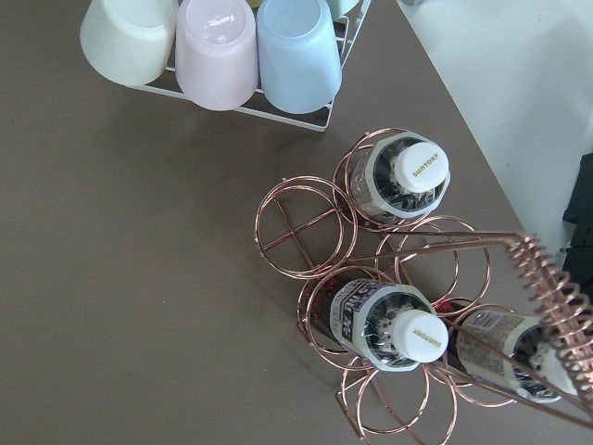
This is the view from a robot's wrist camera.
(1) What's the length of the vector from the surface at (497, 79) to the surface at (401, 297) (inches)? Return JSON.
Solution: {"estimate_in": 18}
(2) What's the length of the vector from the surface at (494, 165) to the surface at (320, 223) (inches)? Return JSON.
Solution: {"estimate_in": 12}
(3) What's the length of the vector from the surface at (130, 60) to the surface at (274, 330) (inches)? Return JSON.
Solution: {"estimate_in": 12}
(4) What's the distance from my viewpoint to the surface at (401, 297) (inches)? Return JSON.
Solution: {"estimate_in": 12}
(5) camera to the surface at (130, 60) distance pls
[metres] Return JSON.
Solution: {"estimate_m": 0.35}
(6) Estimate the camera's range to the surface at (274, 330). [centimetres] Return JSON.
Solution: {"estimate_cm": 47}
